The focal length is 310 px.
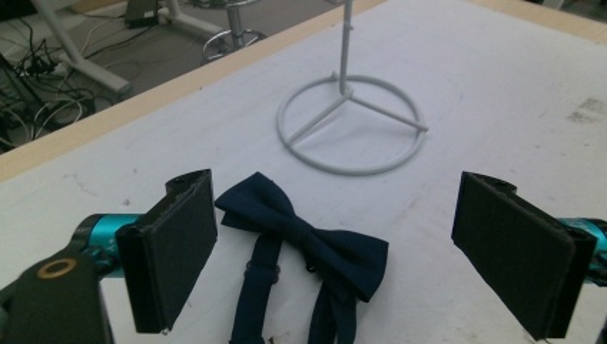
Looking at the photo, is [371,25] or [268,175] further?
[371,25]

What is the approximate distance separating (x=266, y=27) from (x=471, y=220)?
1.870m

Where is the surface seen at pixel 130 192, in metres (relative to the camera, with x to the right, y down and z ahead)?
(-0.139, 0.017, 0.248)

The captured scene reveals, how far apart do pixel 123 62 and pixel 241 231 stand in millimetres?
1703

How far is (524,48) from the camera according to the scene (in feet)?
1.210

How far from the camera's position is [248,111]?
1.012 feet

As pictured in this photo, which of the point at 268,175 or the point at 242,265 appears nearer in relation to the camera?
the point at 242,265

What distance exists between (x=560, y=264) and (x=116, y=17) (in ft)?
7.813

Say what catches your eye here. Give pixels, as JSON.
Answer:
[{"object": "bow tie", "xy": [308, 240]}]

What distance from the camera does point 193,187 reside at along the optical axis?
3.38 inches

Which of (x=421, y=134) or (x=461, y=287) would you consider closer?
(x=461, y=287)

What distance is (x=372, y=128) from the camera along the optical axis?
28.9cm

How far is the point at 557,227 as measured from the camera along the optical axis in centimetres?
6.5

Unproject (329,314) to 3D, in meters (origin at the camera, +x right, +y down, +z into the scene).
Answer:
(0.015, 0.081, 0.177)

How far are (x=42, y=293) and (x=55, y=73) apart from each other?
1.893 metres

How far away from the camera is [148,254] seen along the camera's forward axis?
6.4 cm

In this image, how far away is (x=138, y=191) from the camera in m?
0.249

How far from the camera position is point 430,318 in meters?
0.183
